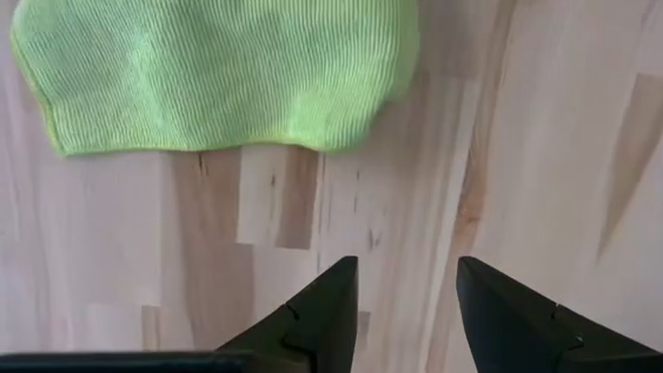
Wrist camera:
How do I get my jaws over to the green cloth at x=224, y=71? Need all three directions. [millimetres] No need to be exact.
=> Left by 94 mm / up by 56 mm / forward by 121 mm.
